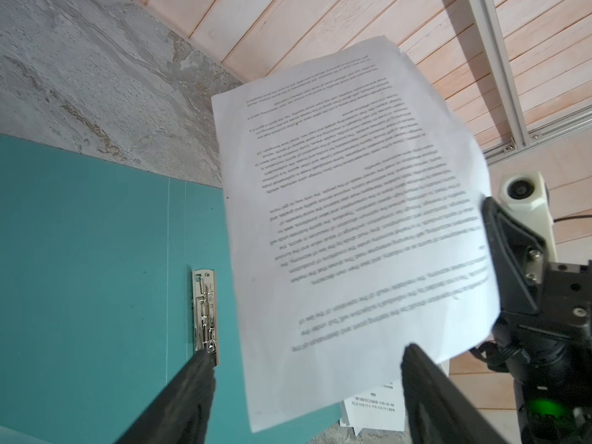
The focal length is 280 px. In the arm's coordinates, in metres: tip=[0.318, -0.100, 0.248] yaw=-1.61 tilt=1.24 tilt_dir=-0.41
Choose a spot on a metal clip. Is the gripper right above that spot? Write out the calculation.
Metal clip: pixel (205, 289)
Where the gripper would land: (89, 395)
Offset right in the picture ≈ 0.078 m
Offset up in the picture ≈ 0.099 m
Picture right, in the arm's axes = (cos(yaw), sin(yaw)) = (cos(-1.61), sin(-1.61)) = (-0.039, -0.999)
Picture up, in the arm's axes = (-sin(yaw), cos(yaw)) = (0.999, -0.039)
Move = offset right * picture right + offset up * picture up = 0.078 * (-0.039, -0.999) + 0.099 * (0.999, -0.039) = (0.096, -0.082) m
New position = tip + move = (0.318, -0.100) + (0.096, -0.082) = (0.414, -0.182) m
Distance to move = sqrt(0.096^2 + (-0.082)^2) = 0.126 m
Lined up (within 0.02 m)? 0.126 >= 0.02, so no
